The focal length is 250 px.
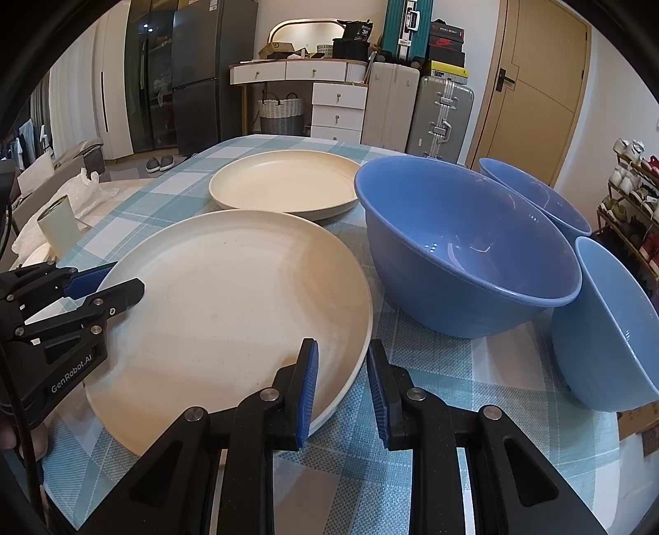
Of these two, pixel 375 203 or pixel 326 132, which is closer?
pixel 375 203

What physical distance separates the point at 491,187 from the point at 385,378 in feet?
0.763

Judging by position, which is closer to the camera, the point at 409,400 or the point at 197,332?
the point at 409,400

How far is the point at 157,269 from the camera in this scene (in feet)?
0.575

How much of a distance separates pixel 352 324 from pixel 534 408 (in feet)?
0.573

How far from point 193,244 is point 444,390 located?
240 mm

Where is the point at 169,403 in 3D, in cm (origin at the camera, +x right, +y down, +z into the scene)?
(-10.2, 7.2, 11.4)

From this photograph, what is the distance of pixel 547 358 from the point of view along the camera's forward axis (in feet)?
0.594

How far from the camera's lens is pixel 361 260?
0.806ft

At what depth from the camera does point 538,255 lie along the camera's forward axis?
0.184 metres

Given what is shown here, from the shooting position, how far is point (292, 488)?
10.7 cm

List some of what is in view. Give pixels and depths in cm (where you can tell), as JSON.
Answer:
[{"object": "large blue bowl", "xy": [466, 247], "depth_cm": 24.2}, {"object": "paler blue bowl", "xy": [610, 329]}]

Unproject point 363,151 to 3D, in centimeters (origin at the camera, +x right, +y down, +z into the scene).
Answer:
(5.0, -29.2, 50.3)

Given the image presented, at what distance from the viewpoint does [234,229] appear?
0.217m

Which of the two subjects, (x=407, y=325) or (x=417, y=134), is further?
(x=417, y=134)

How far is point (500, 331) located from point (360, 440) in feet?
0.370

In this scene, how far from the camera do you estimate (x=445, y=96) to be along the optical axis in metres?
1.253

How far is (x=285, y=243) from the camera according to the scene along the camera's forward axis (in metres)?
0.214
